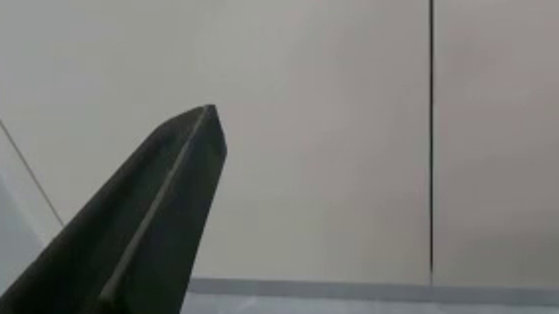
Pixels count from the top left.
<question>What distance separates pixel column 48, row 172 from pixel column 336, row 237? In centimetres, please. Format: JSON</question>
<answer>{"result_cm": 30.4}</answer>
<question>What is the depth value of pixel column 336, row 237? In centimetres, please. Format: JSON</question>
<answer>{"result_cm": 72.1}</answer>
<question>How far does pixel column 372, row 44 lie from the point of view of this shot? In centimetres, please. Format: JSON</question>
<answer>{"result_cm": 52.2}</answer>
<question>Find the distance between pixel column 220, row 259 and the camera. In centimetres, please. Format: JSON</question>
<answer>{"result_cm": 78.6}</answer>
<question>What distance is there between pixel column 220, row 259 and pixel column 330, row 83? In centimetres, please. Format: JSON</question>
<answer>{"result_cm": 31.1}</answer>
